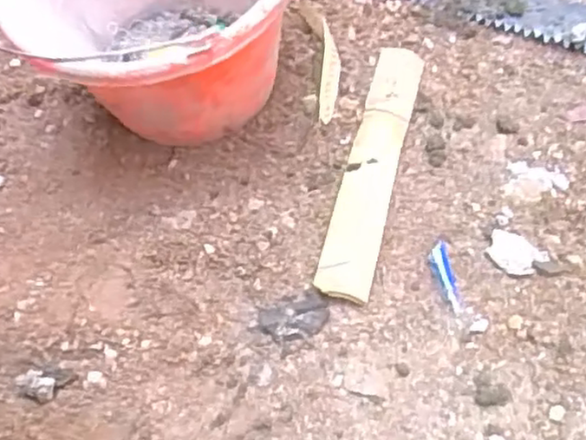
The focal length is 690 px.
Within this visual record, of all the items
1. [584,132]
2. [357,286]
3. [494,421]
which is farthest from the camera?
[584,132]

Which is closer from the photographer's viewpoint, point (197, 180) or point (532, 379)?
point (532, 379)

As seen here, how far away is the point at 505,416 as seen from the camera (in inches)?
18.31

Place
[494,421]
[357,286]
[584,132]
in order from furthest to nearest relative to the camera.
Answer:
[584,132]
[357,286]
[494,421]

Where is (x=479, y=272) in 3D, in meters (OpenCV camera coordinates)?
(0.142, 0.040, 0.522)

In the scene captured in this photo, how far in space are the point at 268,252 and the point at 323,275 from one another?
0.168 ft

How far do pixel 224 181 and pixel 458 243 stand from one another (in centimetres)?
20.4

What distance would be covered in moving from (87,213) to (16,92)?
0.17 metres

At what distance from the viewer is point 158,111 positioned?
556 mm

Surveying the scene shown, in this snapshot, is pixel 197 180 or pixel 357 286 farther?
pixel 197 180

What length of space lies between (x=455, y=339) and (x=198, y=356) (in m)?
0.19

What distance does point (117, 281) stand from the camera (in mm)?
542

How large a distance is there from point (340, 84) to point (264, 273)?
8.05 inches

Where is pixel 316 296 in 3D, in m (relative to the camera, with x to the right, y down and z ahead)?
(0.018, 0.058, 0.525)

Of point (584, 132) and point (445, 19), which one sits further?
point (445, 19)

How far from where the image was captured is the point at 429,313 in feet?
1.67

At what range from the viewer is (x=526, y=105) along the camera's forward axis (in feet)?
1.99

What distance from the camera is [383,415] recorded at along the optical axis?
1.537ft

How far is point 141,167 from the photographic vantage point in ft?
2.00

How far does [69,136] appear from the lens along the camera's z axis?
2.096 ft

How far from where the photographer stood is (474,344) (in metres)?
0.49

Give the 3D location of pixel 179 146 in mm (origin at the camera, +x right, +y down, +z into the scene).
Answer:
(-101, -65, 619)

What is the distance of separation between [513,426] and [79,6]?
1.623 feet
